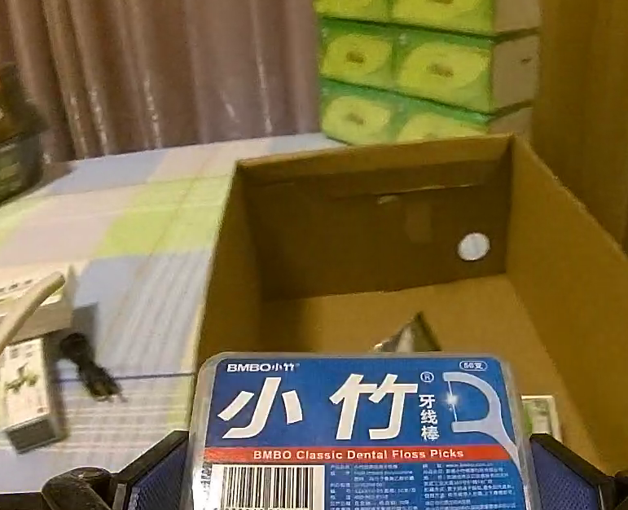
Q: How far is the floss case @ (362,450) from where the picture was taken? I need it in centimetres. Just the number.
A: 12.5
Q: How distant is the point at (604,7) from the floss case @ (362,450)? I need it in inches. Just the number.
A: 31.6
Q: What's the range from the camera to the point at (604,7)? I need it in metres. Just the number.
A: 0.719
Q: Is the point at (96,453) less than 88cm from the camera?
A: yep
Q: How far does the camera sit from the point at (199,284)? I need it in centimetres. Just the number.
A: 54.8
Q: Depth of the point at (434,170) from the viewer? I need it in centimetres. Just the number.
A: 45.0
